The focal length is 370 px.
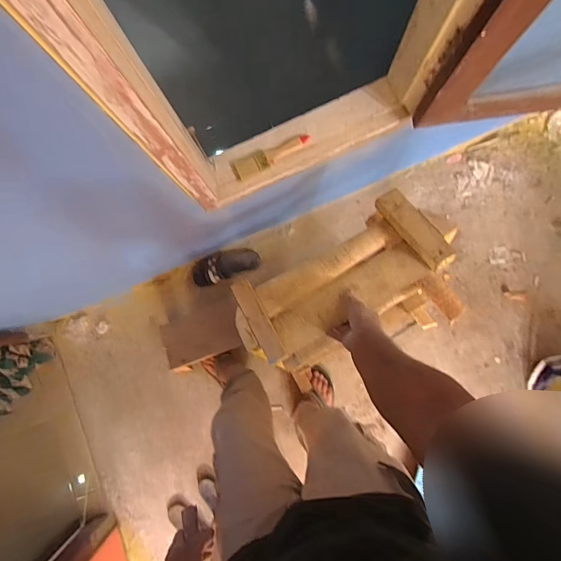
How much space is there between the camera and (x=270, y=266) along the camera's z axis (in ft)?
4.602

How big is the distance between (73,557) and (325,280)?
116.6cm

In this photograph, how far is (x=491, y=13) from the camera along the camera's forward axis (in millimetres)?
526

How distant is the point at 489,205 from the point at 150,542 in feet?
5.288

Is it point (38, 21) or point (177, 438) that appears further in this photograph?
point (177, 438)

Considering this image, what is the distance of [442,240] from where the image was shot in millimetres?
746

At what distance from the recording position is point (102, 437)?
131.6 cm

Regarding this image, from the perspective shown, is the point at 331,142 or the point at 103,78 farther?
the point at 331,142

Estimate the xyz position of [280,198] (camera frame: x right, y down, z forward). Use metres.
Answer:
(-0.011, -0.240, 1.080)

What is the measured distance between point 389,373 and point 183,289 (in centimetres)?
99.6

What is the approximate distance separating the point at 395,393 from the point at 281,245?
91.5 cm

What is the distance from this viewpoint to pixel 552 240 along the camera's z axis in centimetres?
133.7

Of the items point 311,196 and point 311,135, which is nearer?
point 311,135

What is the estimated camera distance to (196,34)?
138.5 cm

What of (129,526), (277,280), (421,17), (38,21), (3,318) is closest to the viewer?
(38,21)

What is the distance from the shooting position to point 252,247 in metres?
1.373

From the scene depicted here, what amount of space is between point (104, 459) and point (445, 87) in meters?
1.493

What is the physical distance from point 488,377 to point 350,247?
806 millimetres

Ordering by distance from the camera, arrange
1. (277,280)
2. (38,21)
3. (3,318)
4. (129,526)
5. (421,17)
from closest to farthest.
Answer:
(38,21), (421,17), (277,280), (3,318), (129,526)

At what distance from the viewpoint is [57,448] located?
1.288 m

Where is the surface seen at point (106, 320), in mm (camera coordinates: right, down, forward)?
(-671, 148, 1346)

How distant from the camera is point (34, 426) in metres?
1.279

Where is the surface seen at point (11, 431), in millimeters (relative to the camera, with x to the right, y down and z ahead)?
(-1002, 558, 1277)
